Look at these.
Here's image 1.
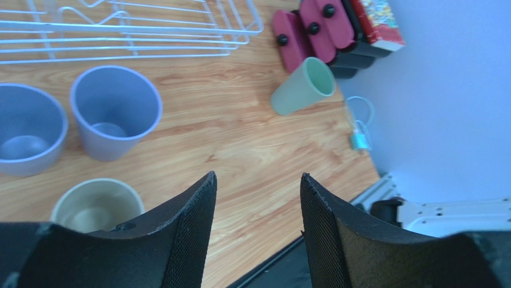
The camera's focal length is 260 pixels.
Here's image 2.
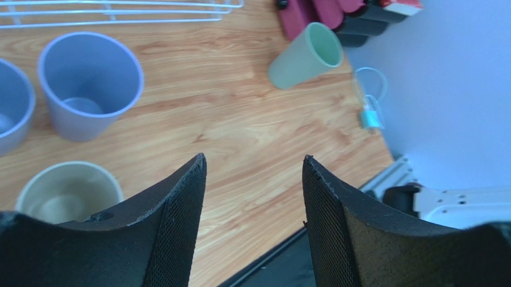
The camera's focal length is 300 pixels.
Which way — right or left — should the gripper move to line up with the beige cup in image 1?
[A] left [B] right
[A] left
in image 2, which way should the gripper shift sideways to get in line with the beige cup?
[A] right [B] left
[B] left
